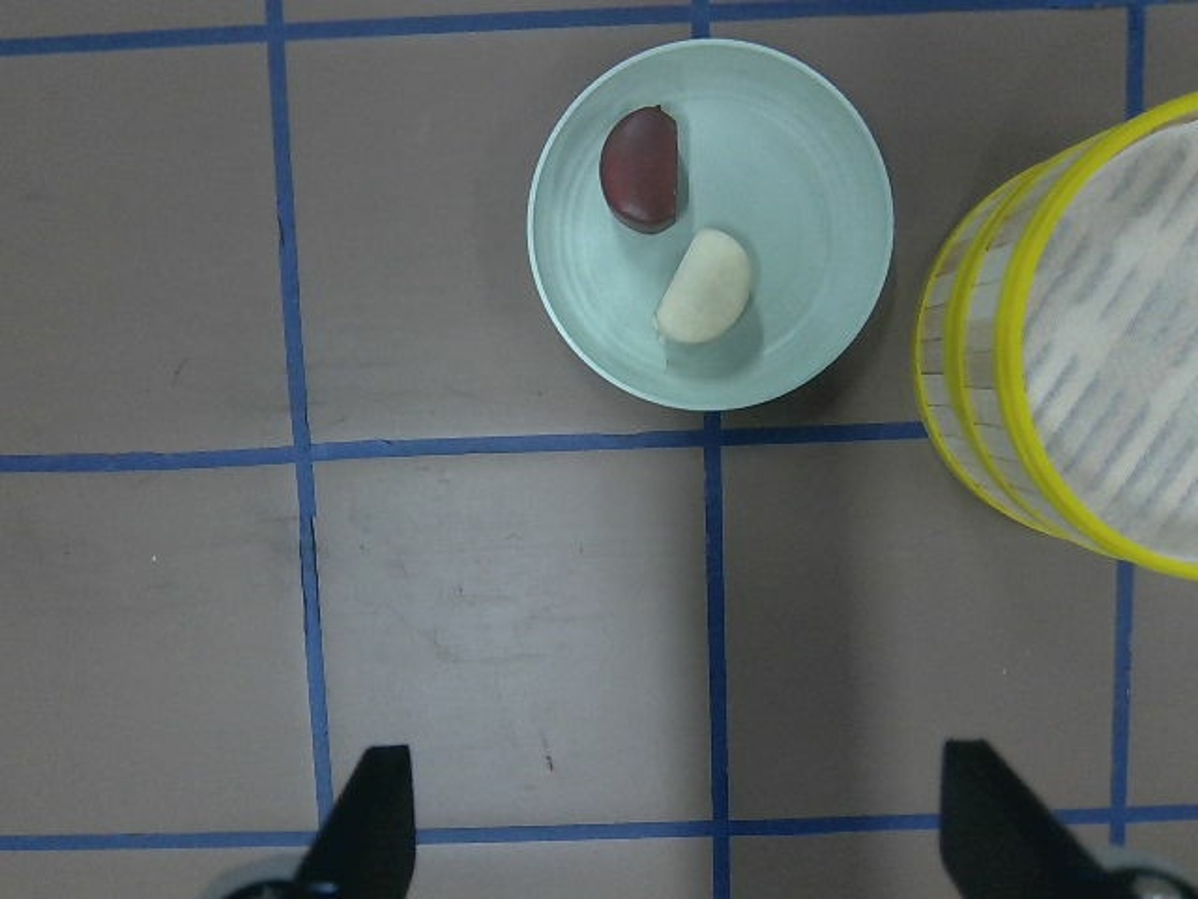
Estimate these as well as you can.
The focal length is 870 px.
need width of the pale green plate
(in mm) 197
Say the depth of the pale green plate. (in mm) 488
